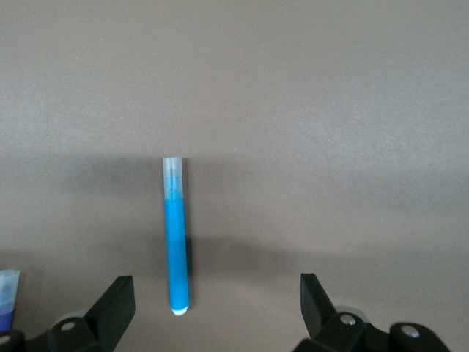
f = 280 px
**How wide is the blue marker at pixel 176,246, for grasping purposes?**
Roughly 1.6 cm.

**How much does the blue marker at pixel 176,246 measure along its longest side?**
Roughly 13.0 cm.

